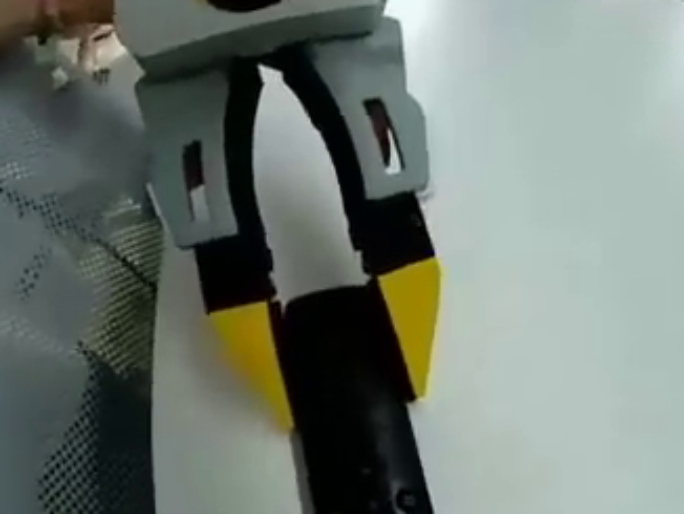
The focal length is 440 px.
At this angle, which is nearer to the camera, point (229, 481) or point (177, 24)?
point (177, 24)

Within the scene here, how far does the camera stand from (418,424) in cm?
14.5

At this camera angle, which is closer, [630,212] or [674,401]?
[674,401]

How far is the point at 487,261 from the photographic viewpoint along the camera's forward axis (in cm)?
18.8

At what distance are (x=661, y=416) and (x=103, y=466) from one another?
0.256 m

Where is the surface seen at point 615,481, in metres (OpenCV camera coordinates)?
(0.098, 0.076, 0.120)

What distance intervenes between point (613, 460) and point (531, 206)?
12.8 cm

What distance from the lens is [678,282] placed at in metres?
0.171

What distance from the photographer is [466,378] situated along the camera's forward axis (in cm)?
15.4

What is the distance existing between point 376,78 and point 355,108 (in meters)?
0.012

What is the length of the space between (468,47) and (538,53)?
6.1cm

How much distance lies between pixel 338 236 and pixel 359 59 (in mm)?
90

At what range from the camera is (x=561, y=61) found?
0.321 m

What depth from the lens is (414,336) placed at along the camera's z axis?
14.1cm

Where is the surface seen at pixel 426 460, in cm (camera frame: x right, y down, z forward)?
(2.9, 6.9, 13.7)

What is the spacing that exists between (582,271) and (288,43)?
6.05 inches

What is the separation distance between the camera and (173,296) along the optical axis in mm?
196

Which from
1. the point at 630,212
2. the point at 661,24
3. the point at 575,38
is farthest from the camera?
the point at 661,24

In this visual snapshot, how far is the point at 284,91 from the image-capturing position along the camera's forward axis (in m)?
0.307

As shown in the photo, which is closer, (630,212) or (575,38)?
(630,212)

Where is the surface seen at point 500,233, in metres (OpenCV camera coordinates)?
(0.073, -0.013, 0.198)

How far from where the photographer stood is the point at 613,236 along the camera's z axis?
192 mm

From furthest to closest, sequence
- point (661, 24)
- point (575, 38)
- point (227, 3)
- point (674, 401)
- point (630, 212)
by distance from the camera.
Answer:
point (661, 24) > point (575, 38) > point (630, 212) > point (674, 401) > point (227, 3)
